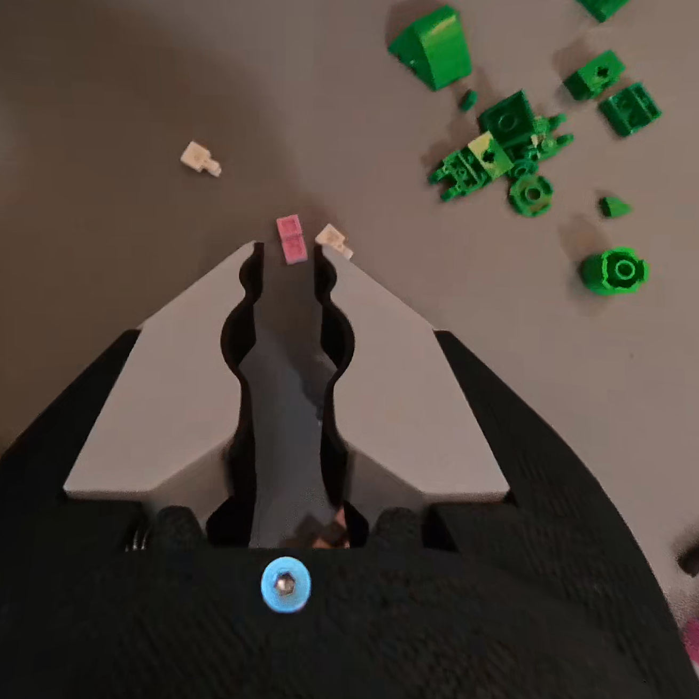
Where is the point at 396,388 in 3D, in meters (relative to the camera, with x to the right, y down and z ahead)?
(0.008, 0.006, 0.085)

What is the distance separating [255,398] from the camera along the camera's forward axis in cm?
15.4

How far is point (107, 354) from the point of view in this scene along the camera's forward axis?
84 millimetres

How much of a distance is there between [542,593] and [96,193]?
0.166m

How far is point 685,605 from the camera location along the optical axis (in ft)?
0.584

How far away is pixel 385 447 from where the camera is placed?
2.94 inches

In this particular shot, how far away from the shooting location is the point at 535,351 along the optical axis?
0.168 m

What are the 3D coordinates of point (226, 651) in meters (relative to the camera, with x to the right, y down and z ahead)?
(-0.014, 0.031, 0.049)

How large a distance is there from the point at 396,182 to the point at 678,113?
0.113 m

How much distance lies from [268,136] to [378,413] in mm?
121

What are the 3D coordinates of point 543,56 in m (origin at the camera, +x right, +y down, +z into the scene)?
(0.074, -0.115, 0.165)

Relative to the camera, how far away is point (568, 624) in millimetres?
56

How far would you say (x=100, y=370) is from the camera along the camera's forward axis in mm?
81

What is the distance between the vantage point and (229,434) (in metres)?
0.073

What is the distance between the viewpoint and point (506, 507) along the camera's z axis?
0.070 meters
